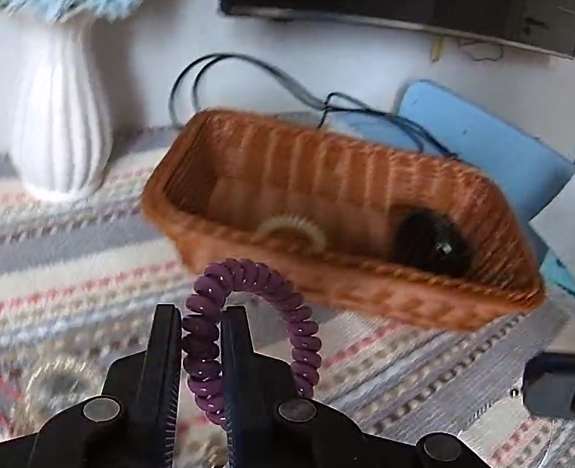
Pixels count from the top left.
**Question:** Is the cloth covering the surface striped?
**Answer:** Yes, it's striped

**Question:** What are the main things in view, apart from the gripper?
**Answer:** Brown basket, coiled hair ties, white vase, striped cloth, black cables, blue object

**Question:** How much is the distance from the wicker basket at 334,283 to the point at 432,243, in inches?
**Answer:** 3.5 inches or so.

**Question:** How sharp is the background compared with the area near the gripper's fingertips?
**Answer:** The background is blurrier, while the area near the fingertips is sharper.

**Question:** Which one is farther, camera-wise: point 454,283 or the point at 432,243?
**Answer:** It would be the point at 432,243.

